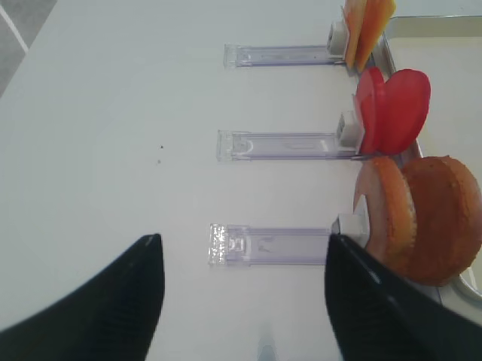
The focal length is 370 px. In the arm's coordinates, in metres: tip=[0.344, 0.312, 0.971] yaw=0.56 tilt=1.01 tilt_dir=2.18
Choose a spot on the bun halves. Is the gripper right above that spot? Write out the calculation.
Bun halves: pixel (422, 218)
Where the gripper would land: (263, 355)
Gap right in the picture ≈ 0.124 m
Gap up in the picture ≈ 0.081 m
Picture right, in the arm's axes = (cos(yaw), sin(yaw)) = (cos(0.56), sin(0.56)) = (0.847, 0.531)
Picture up, in the arm's axes = (-sin(yaw), cos(yaw)) = (-0.531, 0.847)
Move = gap right × picture right + gap up × picture up = 0.124 × (0.847, 0.531) + 0.081 × (-0.531, 0.847) = (0.062, 0.134) m
Goal = tip + move = (0.344, 0.312) + (0.062, 0.134) = (0.406, 0.446) m
Distance to move = √(0.062² + 0.134²) = 0.148 m
Lined up (within 0.02 m)? 0.148 ≥ 0.02, so no
